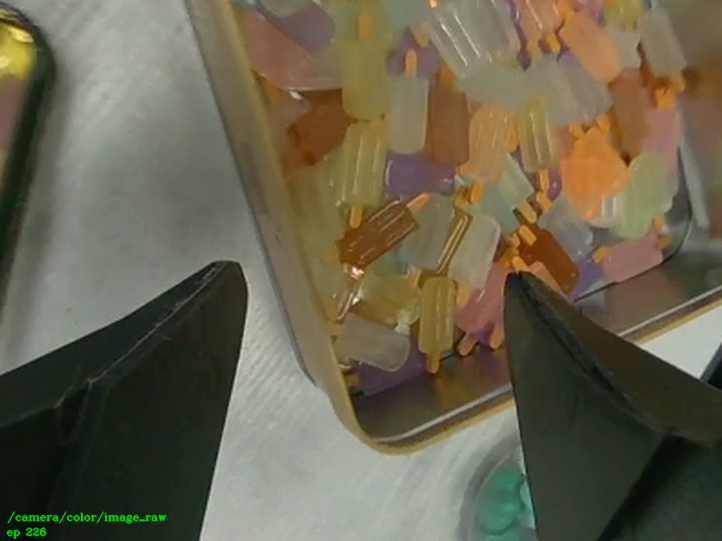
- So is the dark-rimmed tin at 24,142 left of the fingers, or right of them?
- Left
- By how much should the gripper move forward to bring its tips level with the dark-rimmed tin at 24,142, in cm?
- 4.2 cm
